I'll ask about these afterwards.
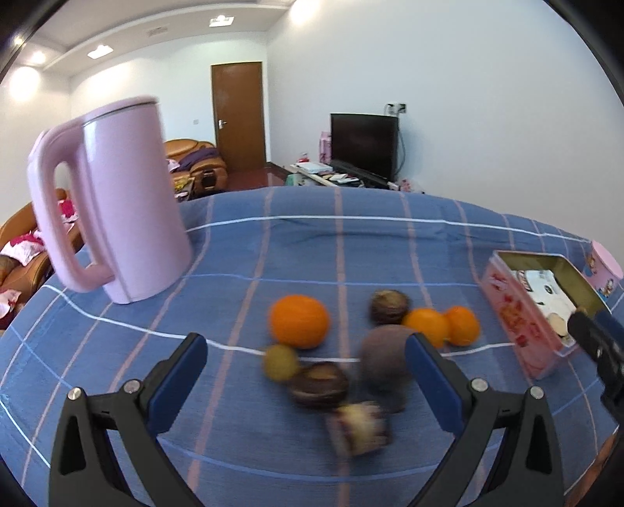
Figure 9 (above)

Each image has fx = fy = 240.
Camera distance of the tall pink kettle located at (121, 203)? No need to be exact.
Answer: 17 centimetres
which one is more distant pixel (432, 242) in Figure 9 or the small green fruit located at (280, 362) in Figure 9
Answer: pixel (432, 242) in Figure 9
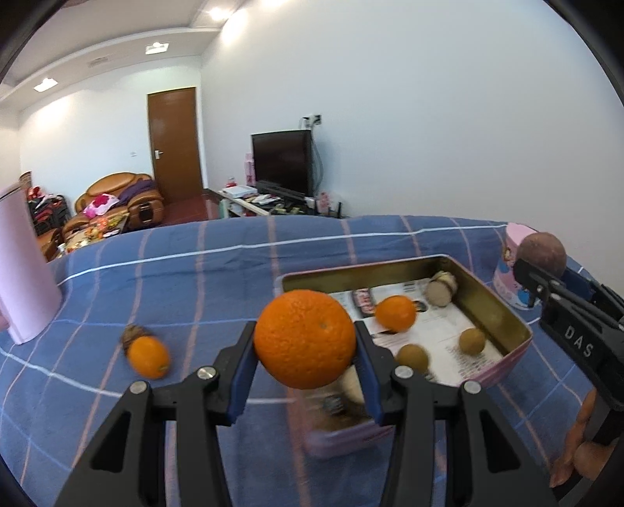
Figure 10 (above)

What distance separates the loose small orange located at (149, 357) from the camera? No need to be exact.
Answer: 15 centimetres
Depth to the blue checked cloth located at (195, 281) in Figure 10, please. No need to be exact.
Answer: 26 centimetres
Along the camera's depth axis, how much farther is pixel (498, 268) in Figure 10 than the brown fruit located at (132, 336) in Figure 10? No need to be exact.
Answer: 8 centimetres
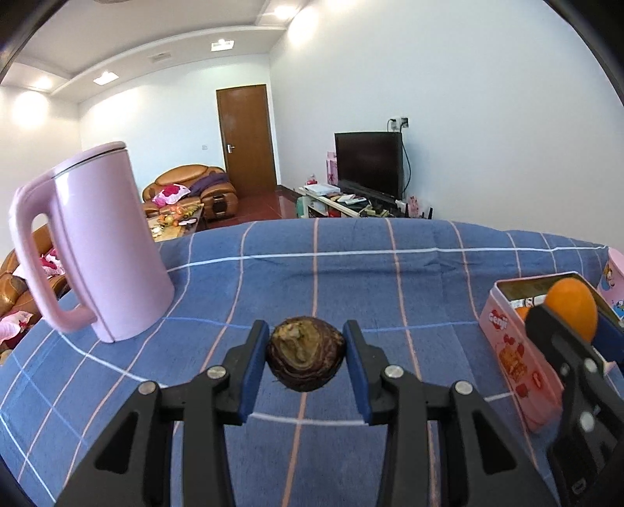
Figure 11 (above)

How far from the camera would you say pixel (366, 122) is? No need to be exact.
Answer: 163 centimetres
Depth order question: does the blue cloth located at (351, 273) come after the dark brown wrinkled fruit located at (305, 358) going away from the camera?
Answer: yes
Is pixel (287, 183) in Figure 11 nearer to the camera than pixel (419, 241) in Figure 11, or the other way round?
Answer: pixel (419, 241) in Figure 11
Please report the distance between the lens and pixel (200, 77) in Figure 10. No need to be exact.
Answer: 287 centimetres
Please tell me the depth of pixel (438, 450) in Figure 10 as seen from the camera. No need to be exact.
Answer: 11 centimetres
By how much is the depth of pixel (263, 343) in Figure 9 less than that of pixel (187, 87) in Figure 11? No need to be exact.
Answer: 260 centimetres
